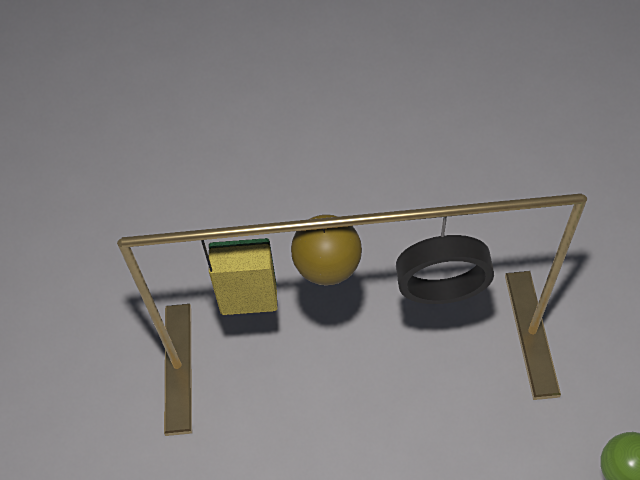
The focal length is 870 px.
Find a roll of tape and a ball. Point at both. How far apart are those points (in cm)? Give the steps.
Roll of tape: at (440, 254), depth ~ 80.2 cm
Ball: at (326, 253), depth ~ 78.6 cm
Gap across the image ~ 10.5 cm
Depth gap = 80.2 - 78.6 = 1.6 cm
Straight-line distance = sqrt(gap across the image**2 + depth gap**2) = sqrt(10.5**2 + 1.6**2) = 10.6 cm
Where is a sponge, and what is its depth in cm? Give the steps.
Pixel: (243, 276)
Edges: (211, 279), (274, 274)
Apparent span = sqrt((274 - 211)**2 + (279 - 274)**2) = 63 px
Physical span ~ 6.1 cm
Depth = focal length * physical span / apparent span = 870 * 6.1 / 63 = 84.2 cm
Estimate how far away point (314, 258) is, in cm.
78.8
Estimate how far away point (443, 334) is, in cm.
102.2
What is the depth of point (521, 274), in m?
1.046
